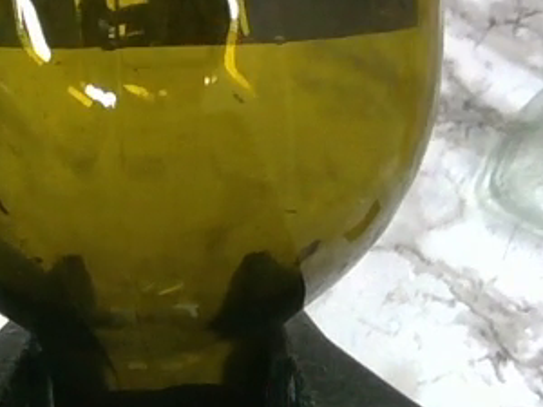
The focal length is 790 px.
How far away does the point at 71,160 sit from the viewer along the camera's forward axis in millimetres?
84

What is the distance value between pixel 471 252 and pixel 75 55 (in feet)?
1.103

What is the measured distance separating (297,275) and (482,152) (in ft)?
1.027

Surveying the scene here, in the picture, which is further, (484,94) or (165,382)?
(484,94)

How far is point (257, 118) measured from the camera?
0.087 meters

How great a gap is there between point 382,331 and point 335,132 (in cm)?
31.5

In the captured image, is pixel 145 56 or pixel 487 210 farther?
pixel 487 210

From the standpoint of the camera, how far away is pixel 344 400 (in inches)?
3.41

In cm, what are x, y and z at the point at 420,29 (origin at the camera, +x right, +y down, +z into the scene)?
(1.9, -2.2, 10.0)

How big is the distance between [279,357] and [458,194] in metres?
0.308

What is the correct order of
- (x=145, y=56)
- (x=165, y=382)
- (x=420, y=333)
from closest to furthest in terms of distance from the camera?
(x=145, y=56) → (x=165, y=382) → (x=420, y=333)

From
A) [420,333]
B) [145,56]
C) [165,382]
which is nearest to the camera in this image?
[145,56]

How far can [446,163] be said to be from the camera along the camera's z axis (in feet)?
1.303

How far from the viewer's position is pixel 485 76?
39.8 cm

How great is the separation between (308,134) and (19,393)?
0.045 metres

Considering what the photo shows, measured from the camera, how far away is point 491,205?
0.394 m

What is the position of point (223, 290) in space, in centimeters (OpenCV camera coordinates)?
(-0.6, 1.1, 9.5)

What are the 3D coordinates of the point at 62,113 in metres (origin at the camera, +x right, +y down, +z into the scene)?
(-0.022, -0.010, 0.083)

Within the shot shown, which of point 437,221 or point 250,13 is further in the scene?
point 437,221

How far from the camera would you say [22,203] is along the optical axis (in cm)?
8.7

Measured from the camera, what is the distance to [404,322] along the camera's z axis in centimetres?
39.5

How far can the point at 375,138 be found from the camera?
0.318 feet
